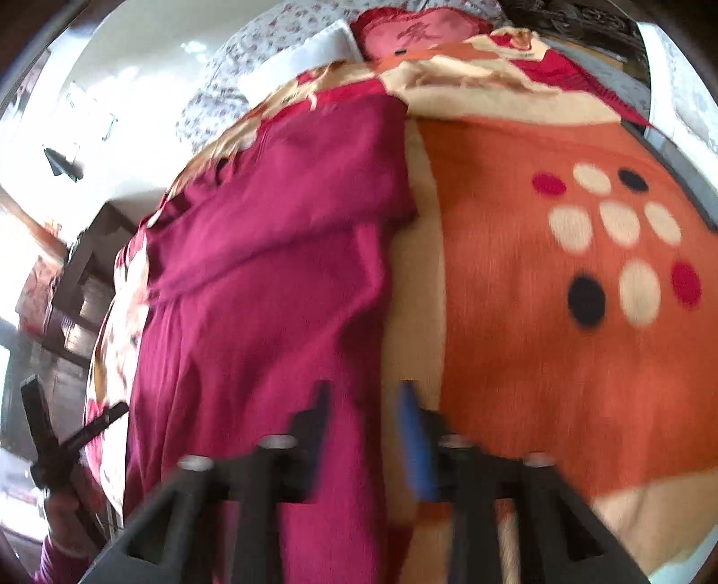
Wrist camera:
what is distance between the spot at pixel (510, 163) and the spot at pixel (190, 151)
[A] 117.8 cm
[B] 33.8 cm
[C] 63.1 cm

A

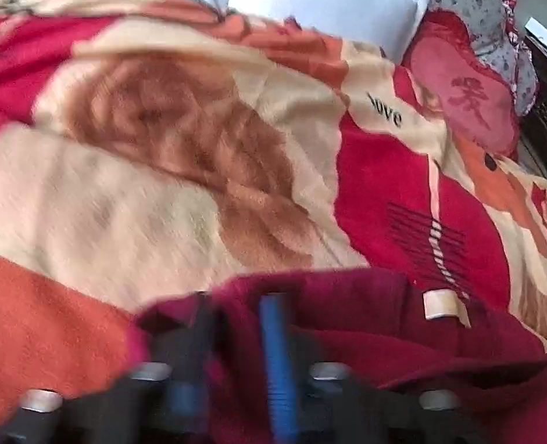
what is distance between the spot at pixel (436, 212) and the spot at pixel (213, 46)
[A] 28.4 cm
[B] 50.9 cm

A

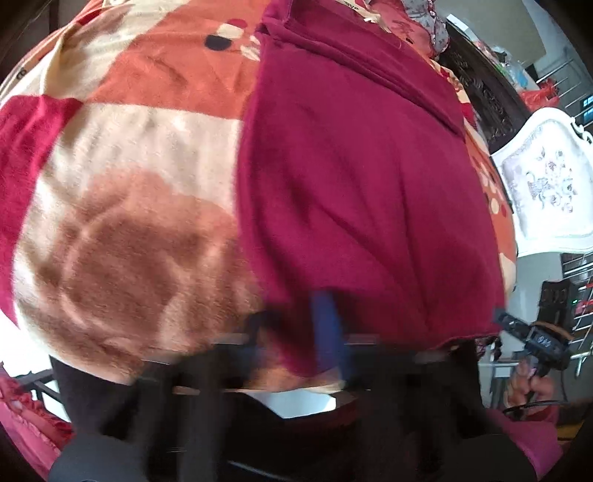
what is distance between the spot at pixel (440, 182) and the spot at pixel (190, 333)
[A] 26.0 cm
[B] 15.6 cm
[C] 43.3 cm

A

